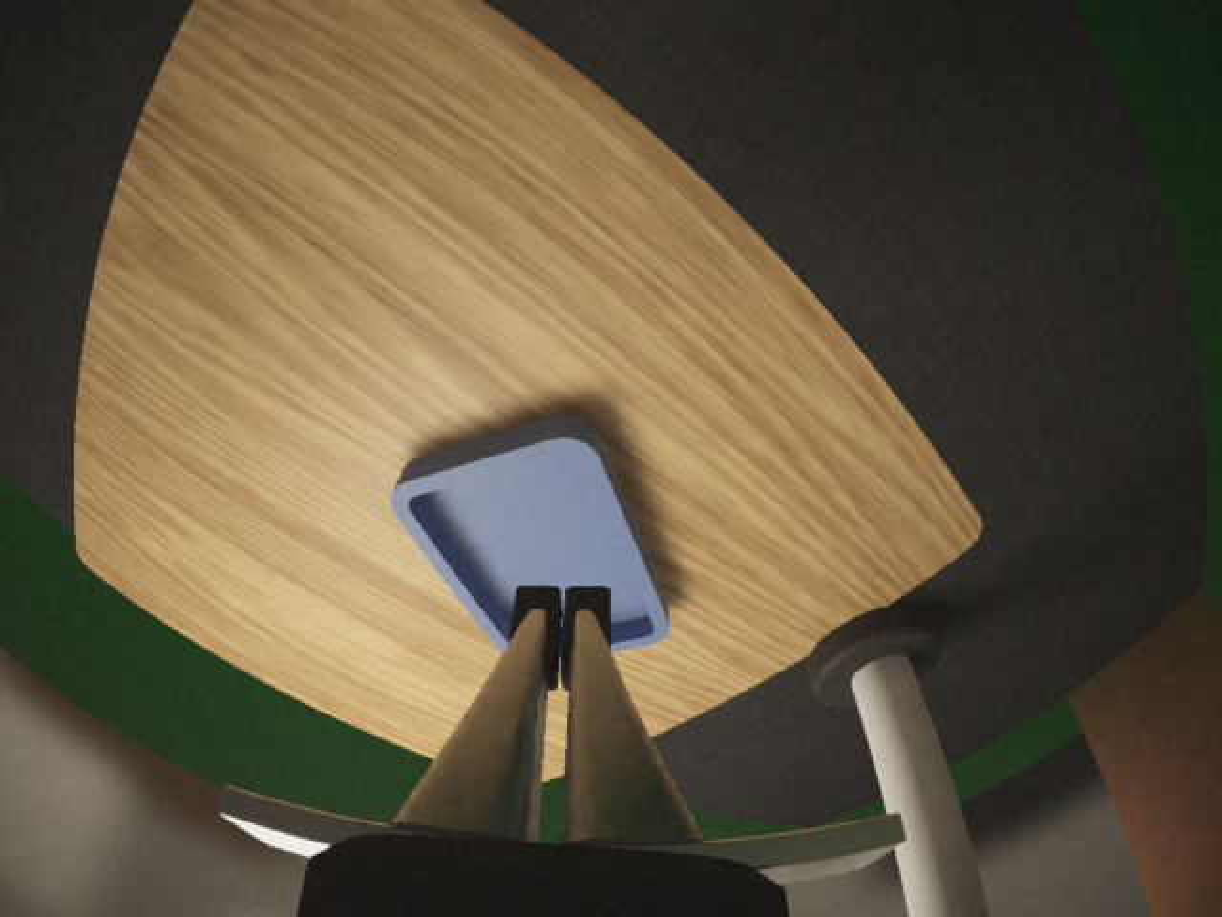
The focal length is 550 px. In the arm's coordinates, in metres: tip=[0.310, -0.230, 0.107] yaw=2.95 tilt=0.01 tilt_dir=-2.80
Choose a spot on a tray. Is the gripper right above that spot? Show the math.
Tray: at (531, 526)
Where the gripper would land: (579, 393)
Error right in the image: about -0.023 m
Error up in the image: about -0.065 m
Image right, in the arm's axes = (cos(yaw), sin(yaw)) = (cos(2.95), sin(2.95)) = (-0.982, 0.190)
Image up, in the arm's axes = (-sin(yaw), cos(yaw)) = (-0.190, -0.982)
Move = error right * image right + error up * image up = -0.023 * (-0.982, 0.190) + (-0.065) * (-0.190, -0.982) = (0.035, 0.059) m
New position = tip + move = (0.310, -0.230) + (0.035, 0.059) = (0.345, -0.171) m
Distance to move = sqrt(0.035^2 + 0.059^2) = 0.069 m
Lined up (within 0.02 m)? 0.069 >= 0.02, so no
